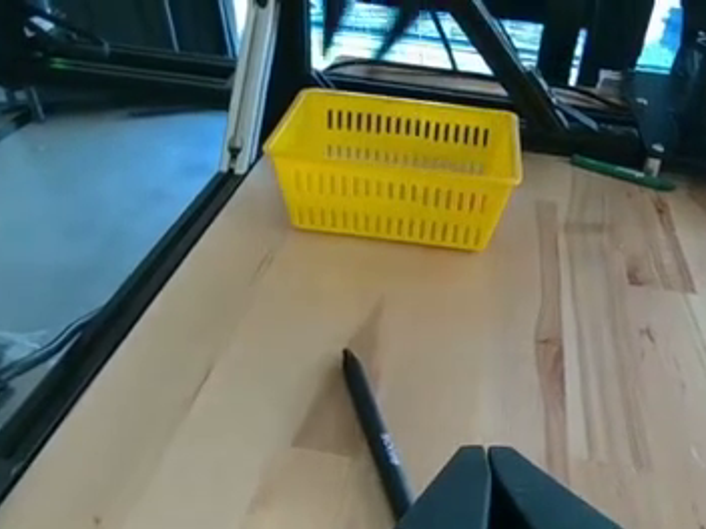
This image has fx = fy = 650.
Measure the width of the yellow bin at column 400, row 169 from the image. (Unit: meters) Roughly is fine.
0.14 m.
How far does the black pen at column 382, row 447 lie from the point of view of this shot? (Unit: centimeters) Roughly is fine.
28 cm.
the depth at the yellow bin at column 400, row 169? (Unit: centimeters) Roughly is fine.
38 cm.
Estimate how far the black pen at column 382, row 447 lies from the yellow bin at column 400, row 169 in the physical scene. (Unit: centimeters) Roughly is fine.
18 cm.
